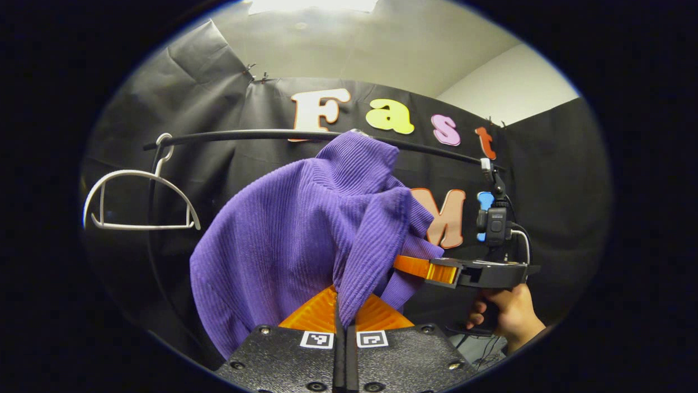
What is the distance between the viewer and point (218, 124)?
447 mm

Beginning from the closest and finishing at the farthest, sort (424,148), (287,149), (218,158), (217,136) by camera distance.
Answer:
(217,136)
(424,148)
(218,158)
(287,149)

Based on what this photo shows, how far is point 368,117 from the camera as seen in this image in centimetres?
68.0

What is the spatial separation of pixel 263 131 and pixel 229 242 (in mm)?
193

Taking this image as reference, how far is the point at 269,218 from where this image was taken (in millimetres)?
126

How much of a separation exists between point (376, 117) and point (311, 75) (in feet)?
4.323

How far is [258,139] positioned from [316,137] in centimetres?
46.7

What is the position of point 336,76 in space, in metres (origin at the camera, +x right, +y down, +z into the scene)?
(-0.111, -1.383, 1.426)

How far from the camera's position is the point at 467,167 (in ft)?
2.315

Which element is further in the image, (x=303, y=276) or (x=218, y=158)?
(x=218, y=158)

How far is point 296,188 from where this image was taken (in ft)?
0.457

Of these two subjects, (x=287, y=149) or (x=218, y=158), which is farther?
(x=287, y=149)

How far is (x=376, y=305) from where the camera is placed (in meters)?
0.097

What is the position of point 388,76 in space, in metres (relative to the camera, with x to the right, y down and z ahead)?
(0.411, -1.396, 1.409)

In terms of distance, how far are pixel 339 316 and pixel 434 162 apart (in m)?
0.742

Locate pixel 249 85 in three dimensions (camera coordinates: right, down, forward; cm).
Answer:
(-48.3, -62.7, 61.8)

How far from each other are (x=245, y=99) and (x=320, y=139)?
662 mm

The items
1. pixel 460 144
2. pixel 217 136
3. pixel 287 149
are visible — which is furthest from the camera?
pixel 460 144

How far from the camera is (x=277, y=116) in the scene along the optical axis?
630mm

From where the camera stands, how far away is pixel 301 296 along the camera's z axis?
12.3 cm

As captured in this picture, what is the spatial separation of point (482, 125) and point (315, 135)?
118.4 centimetres

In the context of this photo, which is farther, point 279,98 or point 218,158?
point 279,98

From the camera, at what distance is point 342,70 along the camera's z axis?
1.345m
